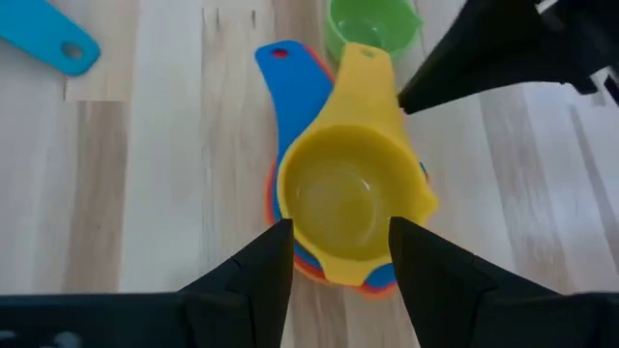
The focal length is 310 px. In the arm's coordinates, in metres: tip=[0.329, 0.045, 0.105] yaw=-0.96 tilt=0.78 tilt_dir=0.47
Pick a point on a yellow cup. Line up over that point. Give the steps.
Yellow cup: pixel (338, 202)
Where the gripper would land: (320, 255)
Gap right in the picture ≈ 0.011 m
Gap up in the picture ≈ 0.031 m
Picture right, in the arm's axes = (cos(yaw), sin(yaw)) = (cos(-0.96), sin(-0.96)) = (0.574, -0.819)
Picture up, in the arm's axes = (-sin(yaw), cos(yaw)) = (0.819, 0.574)
Move = gap right * picture right + gap up * picture up = 0.011 * (0.574, -0.819) + 0.031 * (0.819, 0.574) = (0.032, 0.009) m
Goal = tip + move = (0.329, 0.045) + (0.032, 0.009) = (0.361, 0.054) m
Distance to move = sqrt(0.032^2 + 0.009^2) = 0.033 m
Lined up before the move (within 0.02 m)? 0.033 >= 0.02, so no
